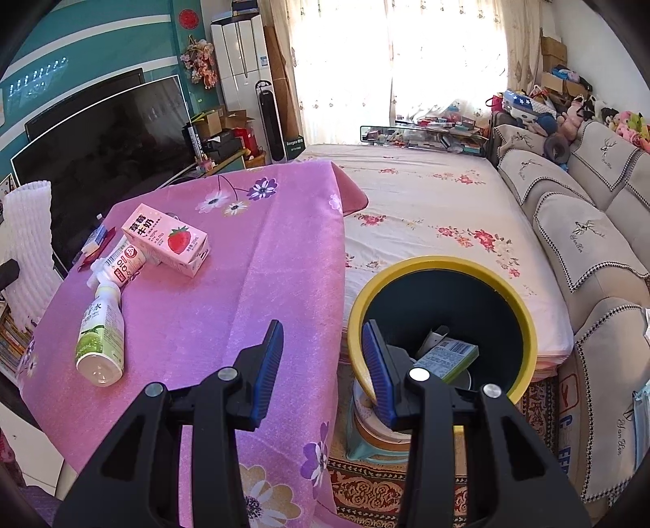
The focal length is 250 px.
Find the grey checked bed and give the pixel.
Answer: No grey checked bed visible
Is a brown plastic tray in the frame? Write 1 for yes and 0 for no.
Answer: 0
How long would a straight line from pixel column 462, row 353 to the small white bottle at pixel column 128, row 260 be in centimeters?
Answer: 52.1 cm
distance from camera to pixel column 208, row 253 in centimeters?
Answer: 30.6 cm
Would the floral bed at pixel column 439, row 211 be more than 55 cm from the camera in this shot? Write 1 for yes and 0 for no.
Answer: 1
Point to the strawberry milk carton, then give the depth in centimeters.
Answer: column 171, row 244, 25.9 cm
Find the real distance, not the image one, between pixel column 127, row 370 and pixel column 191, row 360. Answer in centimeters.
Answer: 9.0 cm
